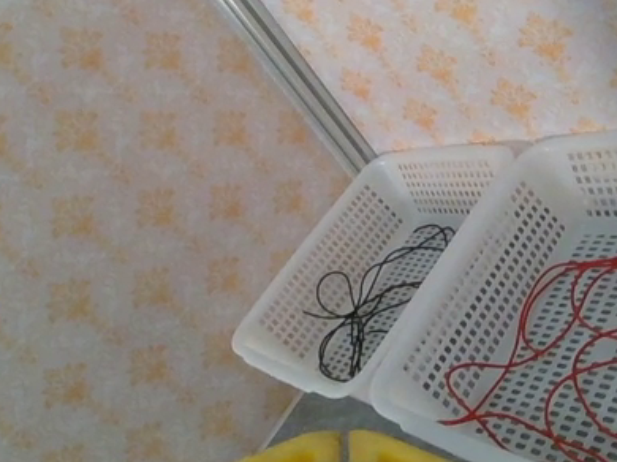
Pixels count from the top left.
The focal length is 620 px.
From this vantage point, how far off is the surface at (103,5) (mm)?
712
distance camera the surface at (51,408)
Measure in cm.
70.0
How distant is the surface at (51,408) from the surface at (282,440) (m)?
0.264
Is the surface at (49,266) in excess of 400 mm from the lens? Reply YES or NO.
YES.
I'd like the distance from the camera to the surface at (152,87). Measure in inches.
29.5
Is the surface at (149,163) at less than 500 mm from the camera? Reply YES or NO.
NO.
